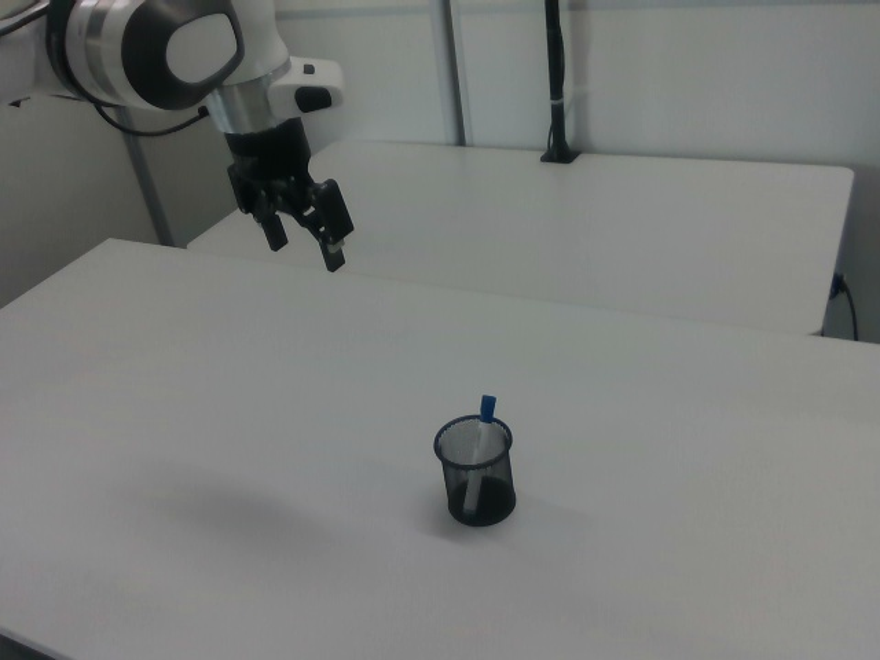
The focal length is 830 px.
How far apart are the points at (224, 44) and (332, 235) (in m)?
0.215
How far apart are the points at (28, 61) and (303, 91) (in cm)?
22.7
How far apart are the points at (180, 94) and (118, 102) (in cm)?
6.2
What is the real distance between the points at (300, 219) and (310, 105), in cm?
12.0
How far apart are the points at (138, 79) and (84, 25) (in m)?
0.066
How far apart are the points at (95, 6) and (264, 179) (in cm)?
21.2
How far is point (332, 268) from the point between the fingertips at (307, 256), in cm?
5.0
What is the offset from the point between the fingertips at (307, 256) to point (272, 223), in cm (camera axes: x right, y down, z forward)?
-3.9, -3.7, 0.6
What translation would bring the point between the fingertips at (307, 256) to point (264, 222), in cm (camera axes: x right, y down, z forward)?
-4.7, -3.8, 0.0
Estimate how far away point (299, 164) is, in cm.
81.6
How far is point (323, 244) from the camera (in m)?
0.857
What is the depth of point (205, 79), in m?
0.679
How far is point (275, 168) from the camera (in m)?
0.804
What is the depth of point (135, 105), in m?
0.686
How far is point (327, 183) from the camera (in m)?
0.816
